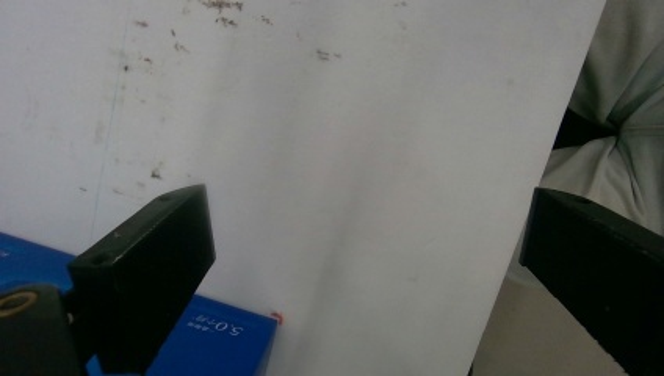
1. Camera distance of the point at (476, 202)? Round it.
about 23 centimetres
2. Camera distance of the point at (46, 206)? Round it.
about 25 centimetres
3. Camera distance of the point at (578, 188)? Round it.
about 36 centimetres
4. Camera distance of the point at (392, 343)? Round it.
about 25 centimetres
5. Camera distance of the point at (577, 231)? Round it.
about 7 centimetres
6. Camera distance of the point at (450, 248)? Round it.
about 24 centimetres
